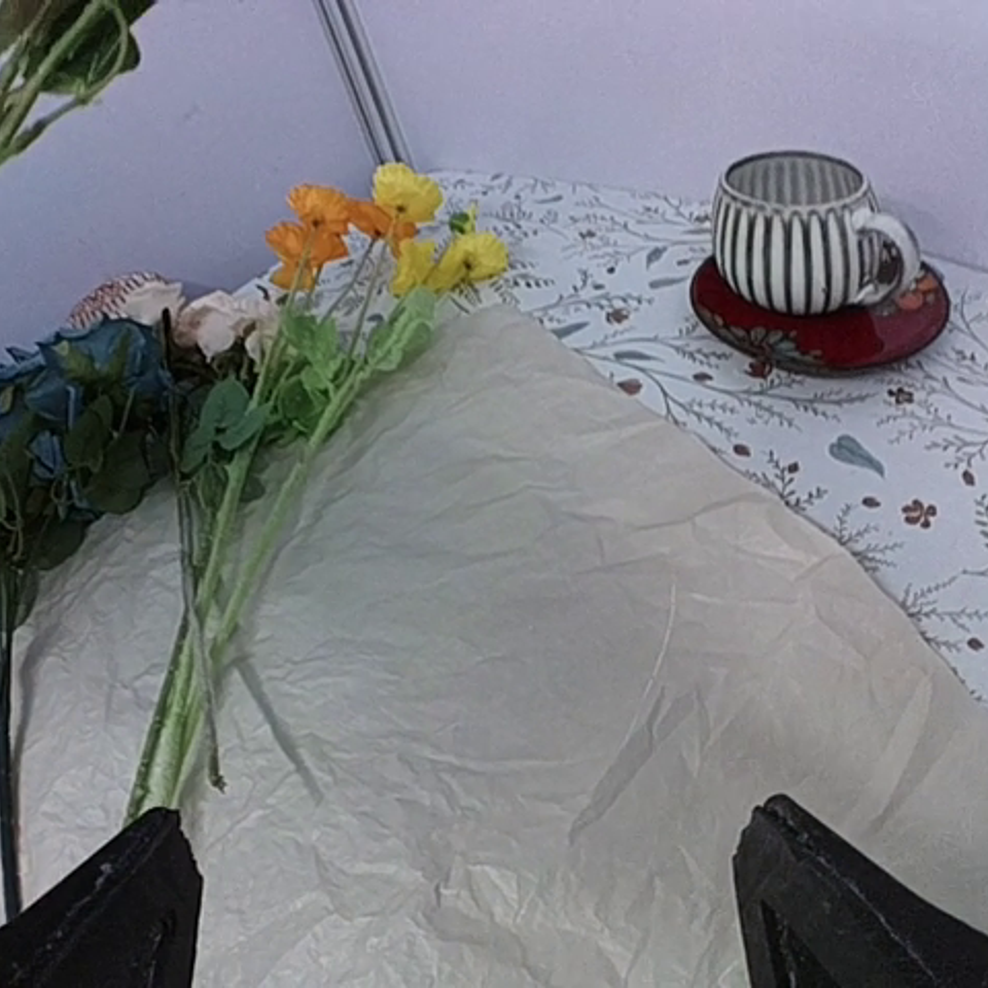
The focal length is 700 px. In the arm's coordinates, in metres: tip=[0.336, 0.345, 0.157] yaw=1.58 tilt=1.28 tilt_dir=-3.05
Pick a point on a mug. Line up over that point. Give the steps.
Mug: at (799, 227)
Going straight down, the gripper lands at: (590, 967)
Offset right in the picture ≈ 0.165 m
Offset up in the picture ≈ 0.286 m
Picture right, in the arm's axes = (cos(yaw), sin(yaw)) = (cos(1.58), sin(1.58)) = (-0.009, 1.000)
Picture up, in the arm's axes = (-sin(yaw), cos(yaw)) = (-1.000, -0.009)
Move = offset right × picture right + offset up × picture up = 0.165 × (-0.009, 1.000) + 0.286 × (-1.000, -0.009) = (-0.287, 0.162) m
Target = tip + move = (0.336, 0.345) + (-0.287, 0.162) = (0.049, 0.507) m
Length of the move = √((-0.287)² + 0.162²) = 0.330 m
Lined up already (within 0.02 m)? 0.330 ≥ 0.02, so no
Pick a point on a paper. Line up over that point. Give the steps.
Paper: at (544, 643)
Going straight down, the gripper lands at: (590, 967)
Offset right in the picture ≈ -0.005 m
Offset up in the picture ≈ 0.131 m
Picture right, in the arm's axes = (cos(yaw), sin(yaw)) = (cos(1.58), sin(1.58)) = (-0.009, 1.000)
Picture up, in the arm's axes = (-sin(yaw), cos(yaw)) = (-1.000, -0.009)
Move = offset right × picture right + offset up × picture up = -0.005 × (-0.009, 1.000) + 0.131 × (-1.000, -0.009) = (-0.131, -0.006) m
Target = tip + move = (0.336, 0.345) + (-0.131, -0.006) = (0.205, 0.339) m
Length of the move = √((-0.131)² + (-0.006)²) = 0.131 m
Lined up already (within 0.02 m)? 0.131 ≥ 0.02, so no
